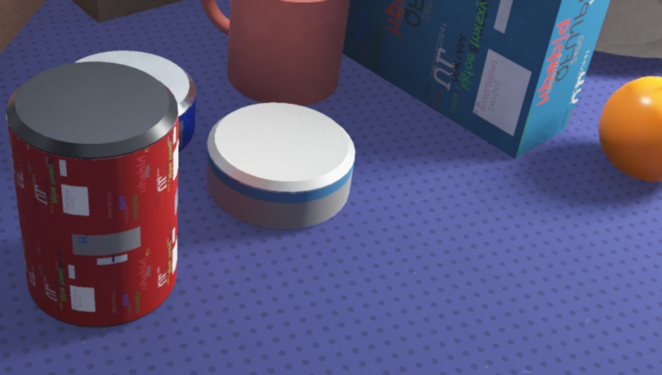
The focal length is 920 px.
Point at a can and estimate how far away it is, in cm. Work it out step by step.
Pixel: (279, 166)
Opposite edges: (206, 166), (353, 166)
Span in pixels = 353 - 206 = 147 px
Real span ≈ 8.3 cm
Depth = focal length * real span / span in pixels = 920 * 8.3 / 147 = 51.9 cm
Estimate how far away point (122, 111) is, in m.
0.403
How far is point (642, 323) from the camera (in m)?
0.494
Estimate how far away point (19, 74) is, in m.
0.615
